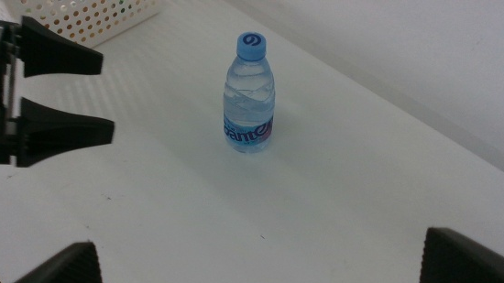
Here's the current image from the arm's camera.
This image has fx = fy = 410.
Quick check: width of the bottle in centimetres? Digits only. 6.0
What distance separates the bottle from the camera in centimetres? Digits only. 48.1
